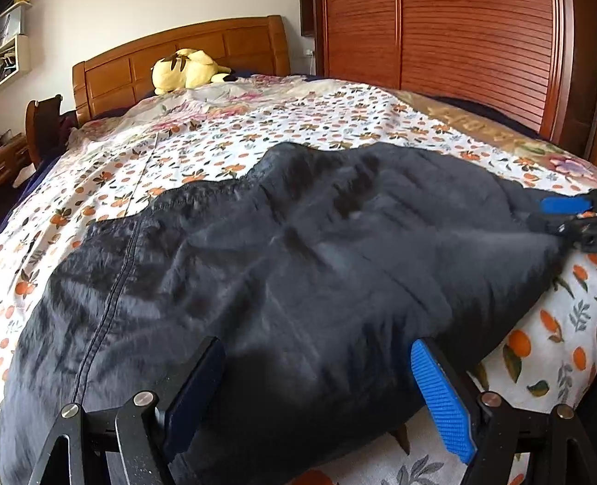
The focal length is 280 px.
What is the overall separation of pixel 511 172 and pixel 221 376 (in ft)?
1.674

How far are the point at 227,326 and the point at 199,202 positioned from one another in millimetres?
181

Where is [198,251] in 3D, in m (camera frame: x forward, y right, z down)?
(0.194, -0.071, 0.006)

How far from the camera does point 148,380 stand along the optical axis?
105 millimetres

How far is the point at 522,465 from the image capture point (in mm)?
79

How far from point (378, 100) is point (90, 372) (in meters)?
0.839

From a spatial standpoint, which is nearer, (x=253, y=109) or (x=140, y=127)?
(x=253, y=109)

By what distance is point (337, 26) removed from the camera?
47.69 inches

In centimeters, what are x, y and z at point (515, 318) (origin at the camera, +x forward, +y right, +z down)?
(13.7, 13.6, 4.5)

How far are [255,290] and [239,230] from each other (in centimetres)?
7.0

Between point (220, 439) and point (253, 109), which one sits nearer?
point (220, 439)

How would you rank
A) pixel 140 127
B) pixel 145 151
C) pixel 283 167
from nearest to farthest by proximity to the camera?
pixel 283 167 → pixel 145 151 → pixel 140 127

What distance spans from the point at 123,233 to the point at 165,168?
293 mm

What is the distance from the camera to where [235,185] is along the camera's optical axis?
0.298 metres

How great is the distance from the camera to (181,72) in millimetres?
1270

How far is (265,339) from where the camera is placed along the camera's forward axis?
124mm

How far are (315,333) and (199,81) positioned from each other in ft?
5.307

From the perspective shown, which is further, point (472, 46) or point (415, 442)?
point (472, 46)

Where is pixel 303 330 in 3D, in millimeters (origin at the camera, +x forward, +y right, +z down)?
(124, 2, 39)

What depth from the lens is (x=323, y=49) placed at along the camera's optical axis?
1.413 meters

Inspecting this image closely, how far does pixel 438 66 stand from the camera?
0.794 meters

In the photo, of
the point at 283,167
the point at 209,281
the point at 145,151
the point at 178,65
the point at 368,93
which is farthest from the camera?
the point at 178,65

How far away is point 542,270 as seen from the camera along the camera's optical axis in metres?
0.145
